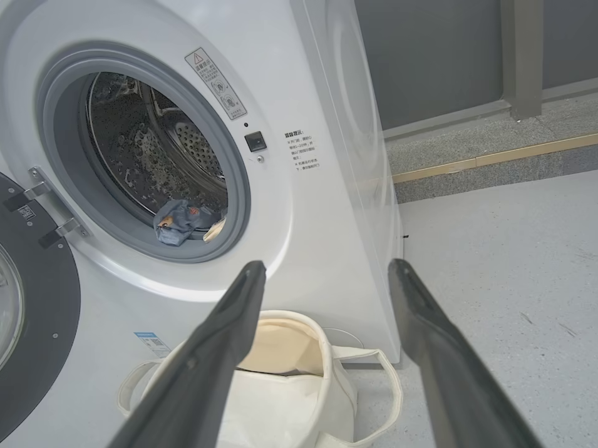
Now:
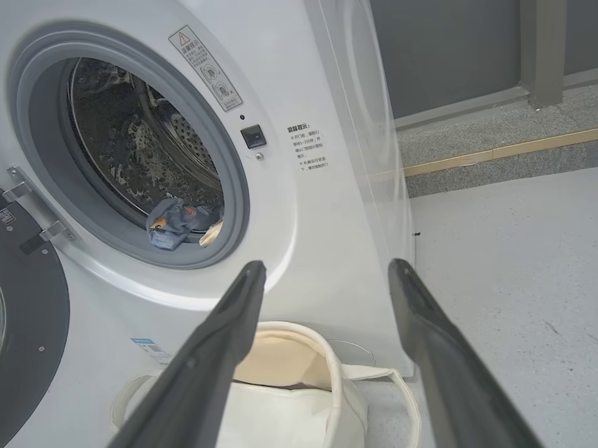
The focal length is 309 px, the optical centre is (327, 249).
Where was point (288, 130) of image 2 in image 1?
[286, 135]
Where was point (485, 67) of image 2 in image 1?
[470, 82]
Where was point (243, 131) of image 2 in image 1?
[247, 137]
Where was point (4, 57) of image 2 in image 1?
[35, 70]
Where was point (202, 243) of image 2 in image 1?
[206, 239]
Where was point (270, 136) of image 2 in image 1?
[269, 141]
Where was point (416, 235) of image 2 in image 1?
[405, 237]
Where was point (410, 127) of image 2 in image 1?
[399, 138]
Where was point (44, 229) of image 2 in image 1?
[60, 225]
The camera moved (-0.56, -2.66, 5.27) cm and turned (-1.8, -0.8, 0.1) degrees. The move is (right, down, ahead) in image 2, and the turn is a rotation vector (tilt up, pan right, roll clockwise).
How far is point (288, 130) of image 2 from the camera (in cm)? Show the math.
In image 1: (286, 135)
Lens distortion: small
With the camera's turn undone = (286, 135) rotated by (1.8, 0.8, -0.1) degrees = (290, 124)
Shift in y = 124 - 130 = -6 px, too small to triangulate
Depth by eye ≈ 31.0 cm
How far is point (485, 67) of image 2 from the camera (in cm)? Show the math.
In image 1: (470, 82)
Lens distortion: small
With the camera's turn undone = (470, 82) rotated by (1.8, 0.8, -0.1) degrees = (478, 68)
Shift in x = 478 - 485 = -7 px, too small to triangulate
Depth by eye ≈ 115.5 cm
